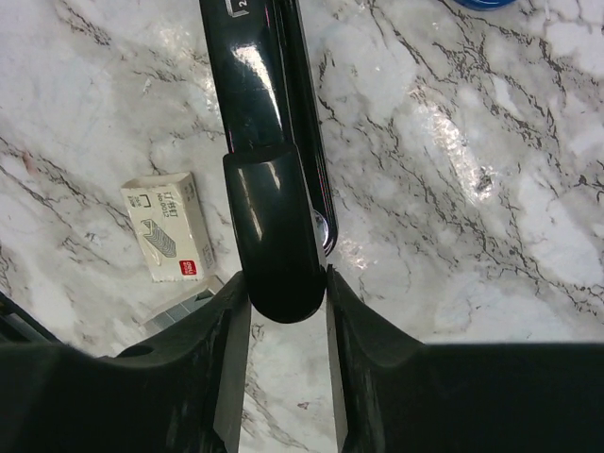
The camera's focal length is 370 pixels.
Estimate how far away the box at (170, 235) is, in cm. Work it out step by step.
True size ≈ 5.5 cm
Opposite edges: (154, 176), (182, 279)
Size in the image = √((182 − 154)² + (279 − 176)²) = 107 px
Depth = focal length × true size / size in the image = 370 × 5.5 / 107 = 19.0 cm
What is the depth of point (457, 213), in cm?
18.0
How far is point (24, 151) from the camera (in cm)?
19.0
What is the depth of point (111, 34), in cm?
16.1
